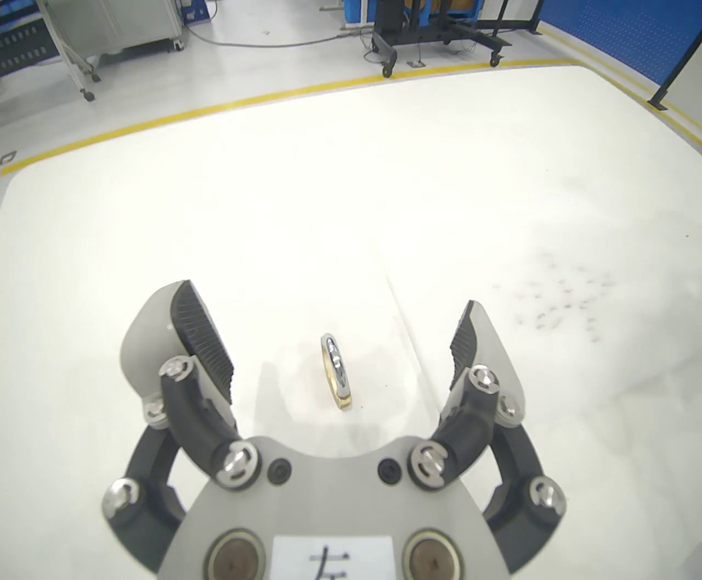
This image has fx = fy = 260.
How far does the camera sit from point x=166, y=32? approx. 209.5 cm
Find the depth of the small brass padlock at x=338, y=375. approx. 13.9 cm
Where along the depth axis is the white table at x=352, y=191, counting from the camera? approx. 28.1 cm
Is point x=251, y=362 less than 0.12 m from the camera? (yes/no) no
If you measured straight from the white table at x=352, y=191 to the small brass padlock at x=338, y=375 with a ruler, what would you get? approx. 20.8 cm
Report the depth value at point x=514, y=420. approx. 7.9 cm
